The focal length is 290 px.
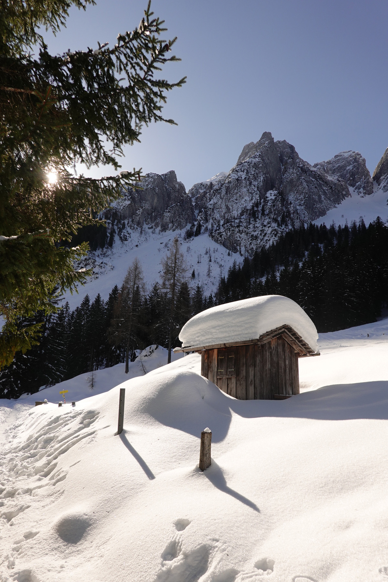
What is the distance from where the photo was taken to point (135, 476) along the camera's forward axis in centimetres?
523

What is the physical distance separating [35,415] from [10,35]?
15122mm

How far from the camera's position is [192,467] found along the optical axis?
5.20 m

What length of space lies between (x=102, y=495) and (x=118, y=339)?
2544 centimetres

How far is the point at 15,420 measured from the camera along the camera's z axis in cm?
1659

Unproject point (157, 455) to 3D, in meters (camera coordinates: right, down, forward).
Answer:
(-0.74, 3.39, 5.97)

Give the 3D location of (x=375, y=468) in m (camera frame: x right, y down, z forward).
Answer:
(2.48, 2.42, 3.95)

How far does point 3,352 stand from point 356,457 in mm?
5995

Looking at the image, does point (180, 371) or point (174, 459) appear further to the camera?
point (180, 371)

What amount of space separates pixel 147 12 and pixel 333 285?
39.7m

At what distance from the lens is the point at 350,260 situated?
1661 inches

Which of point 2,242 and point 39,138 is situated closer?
point 2,242

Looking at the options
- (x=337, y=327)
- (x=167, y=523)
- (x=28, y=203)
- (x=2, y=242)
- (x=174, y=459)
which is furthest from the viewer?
(x=337, y=327)

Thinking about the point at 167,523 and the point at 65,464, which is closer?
the point at 167,523

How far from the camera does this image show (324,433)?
556 cm

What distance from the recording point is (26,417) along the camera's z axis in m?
15.3

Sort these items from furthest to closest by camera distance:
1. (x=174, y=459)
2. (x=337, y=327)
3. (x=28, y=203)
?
1. (x=337, y=327)
2. (x=174, y=459)
3. (x=28, y=203)

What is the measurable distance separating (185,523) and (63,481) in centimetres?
363

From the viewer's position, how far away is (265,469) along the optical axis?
4703 mm

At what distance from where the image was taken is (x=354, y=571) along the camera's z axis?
248 cm

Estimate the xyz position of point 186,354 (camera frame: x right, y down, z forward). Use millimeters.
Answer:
(-786, 6608, 30016)

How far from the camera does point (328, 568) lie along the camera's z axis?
2594 mm

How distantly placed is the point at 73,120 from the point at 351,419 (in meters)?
7.66
